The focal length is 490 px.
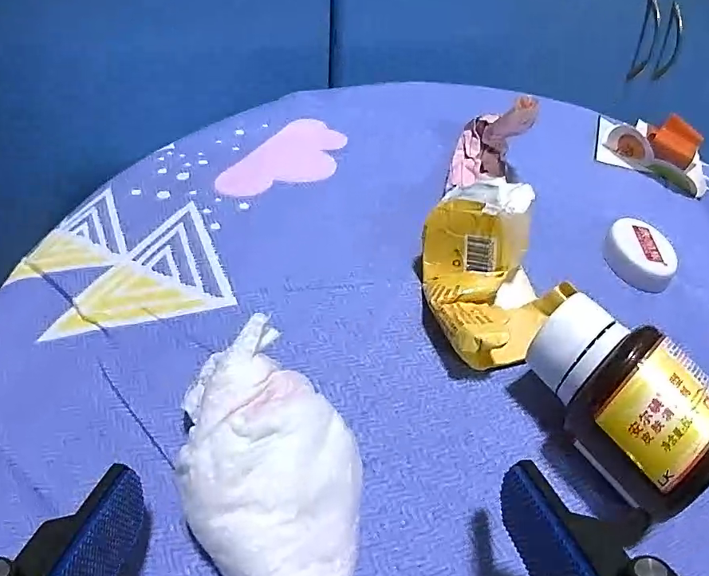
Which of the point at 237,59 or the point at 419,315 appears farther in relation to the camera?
the point at 237,59

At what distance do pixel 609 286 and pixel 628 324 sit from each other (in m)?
0.02

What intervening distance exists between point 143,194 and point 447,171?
0.15 m

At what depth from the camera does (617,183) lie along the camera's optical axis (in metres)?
0.27

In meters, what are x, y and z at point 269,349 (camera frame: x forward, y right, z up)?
(0.159, -0.028, -0.020)

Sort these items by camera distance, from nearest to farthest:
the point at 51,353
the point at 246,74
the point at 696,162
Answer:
the point at 51,353, the point at 696,162, the point at 246,74

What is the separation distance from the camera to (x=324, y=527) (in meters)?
0.10

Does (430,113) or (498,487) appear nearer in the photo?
(498,487)

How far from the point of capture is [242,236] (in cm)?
19.8

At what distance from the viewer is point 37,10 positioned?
23.5cm

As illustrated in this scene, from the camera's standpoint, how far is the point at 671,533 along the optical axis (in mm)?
121

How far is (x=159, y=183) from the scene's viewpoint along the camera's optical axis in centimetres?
22.2

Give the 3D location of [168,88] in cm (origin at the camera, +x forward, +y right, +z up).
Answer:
(31.8, -13.0, 14.7)

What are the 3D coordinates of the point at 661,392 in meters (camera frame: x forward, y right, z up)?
(0.109, 0.081, -0.025)

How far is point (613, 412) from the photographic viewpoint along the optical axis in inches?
4.54

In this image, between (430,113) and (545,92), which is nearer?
(430,113)

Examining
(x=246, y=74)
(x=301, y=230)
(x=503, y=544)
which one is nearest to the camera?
(x=503, y=544)

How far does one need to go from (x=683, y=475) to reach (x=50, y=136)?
0.40 m

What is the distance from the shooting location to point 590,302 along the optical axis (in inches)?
5.42

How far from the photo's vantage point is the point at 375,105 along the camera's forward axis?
298mm

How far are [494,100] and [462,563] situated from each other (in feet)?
1.01

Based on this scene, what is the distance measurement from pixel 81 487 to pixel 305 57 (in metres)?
0.33
